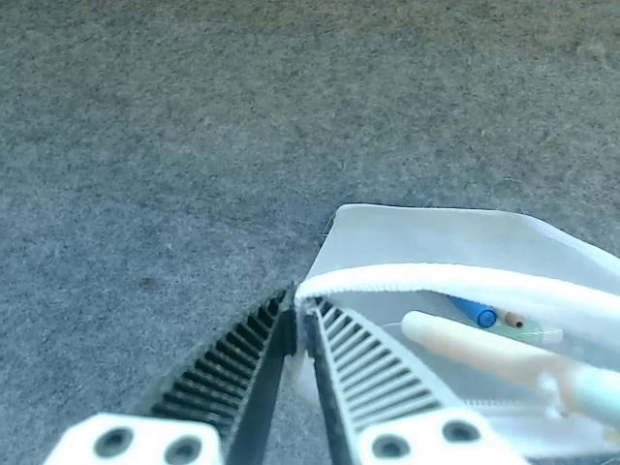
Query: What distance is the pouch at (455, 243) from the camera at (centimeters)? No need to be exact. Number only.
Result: 28
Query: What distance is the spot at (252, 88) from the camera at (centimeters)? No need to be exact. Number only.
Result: 32
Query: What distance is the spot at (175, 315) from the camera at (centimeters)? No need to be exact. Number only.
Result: 28
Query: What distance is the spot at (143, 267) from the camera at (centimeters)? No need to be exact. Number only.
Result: 29
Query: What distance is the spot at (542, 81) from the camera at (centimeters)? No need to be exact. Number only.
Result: 31
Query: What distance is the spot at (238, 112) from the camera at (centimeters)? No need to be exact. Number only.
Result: 31
